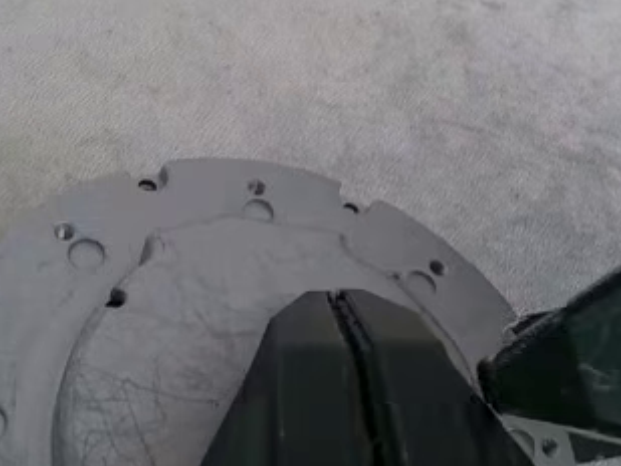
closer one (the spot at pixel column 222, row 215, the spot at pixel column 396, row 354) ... The spot at pixel column 396, row 354
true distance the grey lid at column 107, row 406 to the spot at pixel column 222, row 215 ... 35 mm
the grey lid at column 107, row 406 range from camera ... 90 mm
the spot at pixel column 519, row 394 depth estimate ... 103 mm
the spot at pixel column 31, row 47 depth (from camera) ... 176 mm
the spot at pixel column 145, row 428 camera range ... 90 mm
